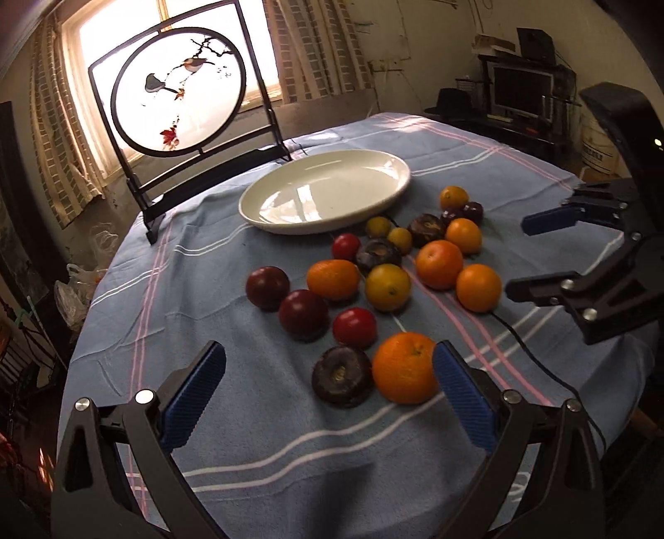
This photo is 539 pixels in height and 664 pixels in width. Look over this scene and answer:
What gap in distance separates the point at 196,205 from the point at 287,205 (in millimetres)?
265

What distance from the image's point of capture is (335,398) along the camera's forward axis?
0.482 ft

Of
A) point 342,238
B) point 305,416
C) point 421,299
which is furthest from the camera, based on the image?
point 342,238

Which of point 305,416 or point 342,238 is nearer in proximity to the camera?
point 305,416

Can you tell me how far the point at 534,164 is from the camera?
325 millimetres

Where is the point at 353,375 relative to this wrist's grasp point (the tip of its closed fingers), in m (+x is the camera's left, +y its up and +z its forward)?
(-0.016, -0.030, 0.021)

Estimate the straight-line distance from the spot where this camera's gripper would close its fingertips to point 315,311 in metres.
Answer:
0.06

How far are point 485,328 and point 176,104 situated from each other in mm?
612

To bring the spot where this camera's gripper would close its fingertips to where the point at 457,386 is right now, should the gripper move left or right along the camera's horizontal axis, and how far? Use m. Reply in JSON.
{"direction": "right", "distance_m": 0.050}

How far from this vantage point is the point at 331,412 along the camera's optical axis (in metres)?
0.15

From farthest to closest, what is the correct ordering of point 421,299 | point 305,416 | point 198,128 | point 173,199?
point 173,199
point 198,128
point 421,299
point 305,416

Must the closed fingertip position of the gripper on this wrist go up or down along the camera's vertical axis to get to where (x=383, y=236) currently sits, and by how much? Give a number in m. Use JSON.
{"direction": "up", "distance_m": 0.073}

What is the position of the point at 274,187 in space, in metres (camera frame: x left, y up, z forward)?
(0.093, 0.148, 0.417)

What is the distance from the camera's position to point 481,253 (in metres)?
0.22

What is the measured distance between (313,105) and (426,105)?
675 millimetres

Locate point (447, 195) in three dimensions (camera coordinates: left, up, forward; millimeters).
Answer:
(-138, 89, 264)

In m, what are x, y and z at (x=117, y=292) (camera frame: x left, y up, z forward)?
(0.355, -0.033, 0.321)

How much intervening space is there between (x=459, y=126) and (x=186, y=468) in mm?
1507

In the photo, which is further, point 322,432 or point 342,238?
point 342,238

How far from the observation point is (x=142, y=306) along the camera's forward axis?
283 mm

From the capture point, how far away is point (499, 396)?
0.06 meters

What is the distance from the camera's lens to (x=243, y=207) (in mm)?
349

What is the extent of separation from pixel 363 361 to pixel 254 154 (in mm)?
510

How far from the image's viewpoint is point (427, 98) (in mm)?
1157

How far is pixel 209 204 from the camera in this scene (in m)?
0.47

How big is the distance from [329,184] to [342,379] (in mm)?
327

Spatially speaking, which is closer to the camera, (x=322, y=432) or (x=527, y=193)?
(x=322, y=432)
